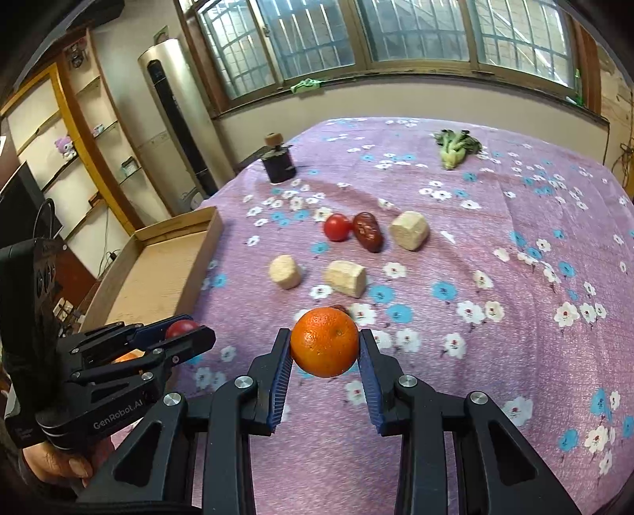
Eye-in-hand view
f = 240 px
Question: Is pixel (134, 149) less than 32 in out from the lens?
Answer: nope

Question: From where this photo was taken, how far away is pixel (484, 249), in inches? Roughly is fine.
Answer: 8 in

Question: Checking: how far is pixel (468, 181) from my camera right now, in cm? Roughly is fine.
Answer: 30 cm

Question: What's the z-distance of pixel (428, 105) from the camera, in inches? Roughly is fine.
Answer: 37 in

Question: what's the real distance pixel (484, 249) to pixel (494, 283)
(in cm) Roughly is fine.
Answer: 4 cm

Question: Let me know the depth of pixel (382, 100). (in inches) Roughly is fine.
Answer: 41 in

